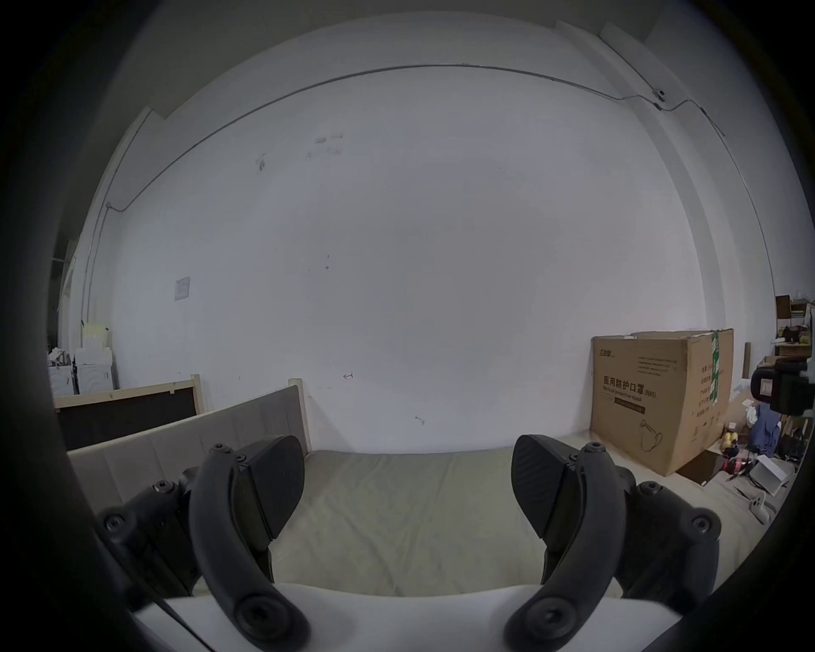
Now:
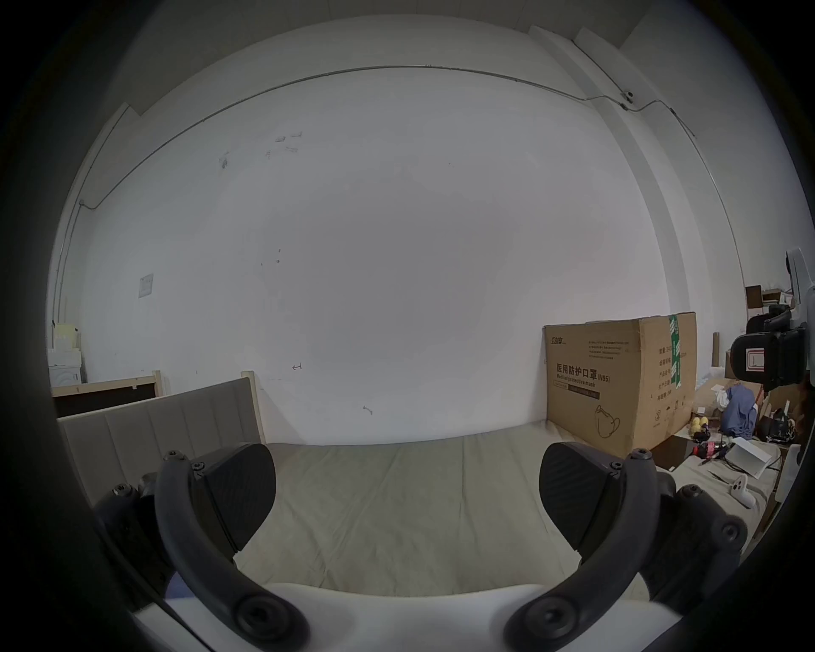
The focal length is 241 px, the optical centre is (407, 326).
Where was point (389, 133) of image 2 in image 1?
[435, 135]
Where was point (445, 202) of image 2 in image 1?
[497, 209]
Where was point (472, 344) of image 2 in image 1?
[525, 355]
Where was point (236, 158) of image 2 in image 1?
[273, 160]
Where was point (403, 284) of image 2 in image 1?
[458, 294]
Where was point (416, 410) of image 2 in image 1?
[468, 420]
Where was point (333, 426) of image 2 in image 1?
[383, 434]
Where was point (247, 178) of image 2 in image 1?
[287, 181]
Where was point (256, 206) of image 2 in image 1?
[300, 209]
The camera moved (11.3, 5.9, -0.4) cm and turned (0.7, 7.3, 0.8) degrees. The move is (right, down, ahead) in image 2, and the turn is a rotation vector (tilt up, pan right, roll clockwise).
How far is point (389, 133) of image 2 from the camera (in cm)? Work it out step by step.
Match in image 1: (435, 135)
Lens distortion: too large to triangulate
Estimated depth ~ 115.4 cm
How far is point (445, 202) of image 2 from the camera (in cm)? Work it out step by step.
Match in image 1: (497, 209)
Lens distortion: too large to triangulate
Estimated depth ~ 113.9 cm
